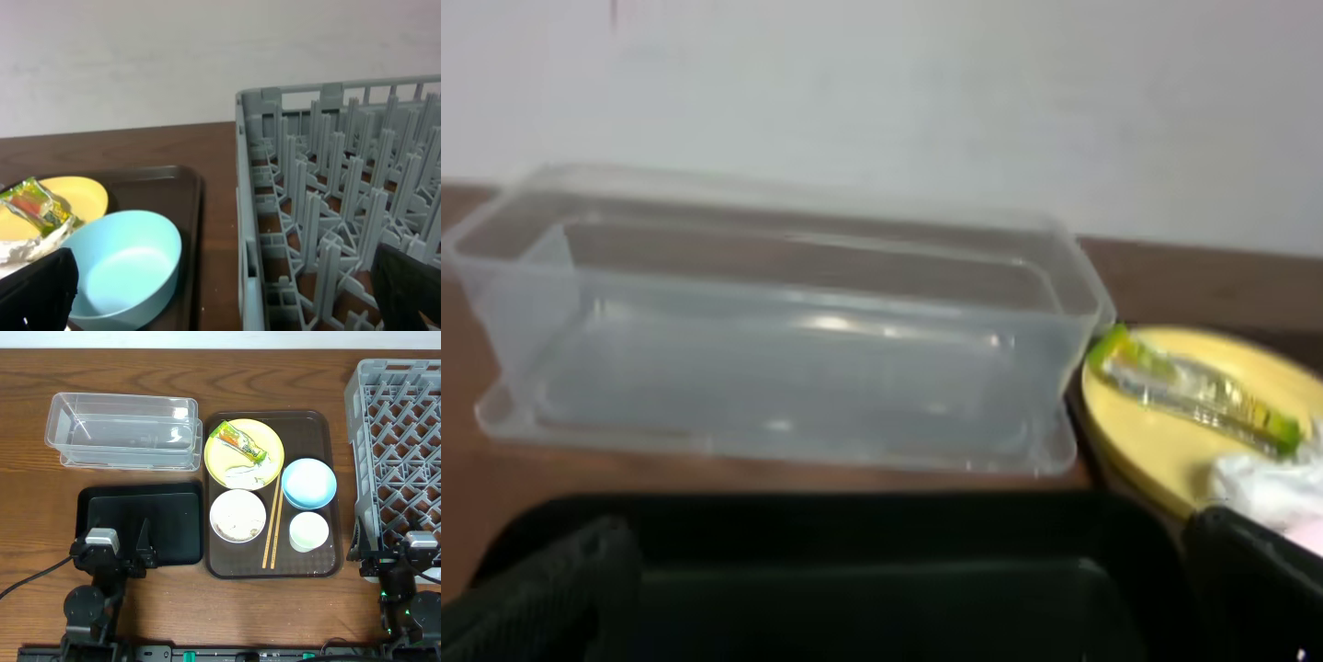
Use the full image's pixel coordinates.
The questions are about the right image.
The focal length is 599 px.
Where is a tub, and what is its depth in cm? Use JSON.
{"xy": [774, 314], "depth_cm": 27.2}
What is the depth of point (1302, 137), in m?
0.589
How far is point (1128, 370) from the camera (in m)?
0.393
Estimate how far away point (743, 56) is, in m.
0.514
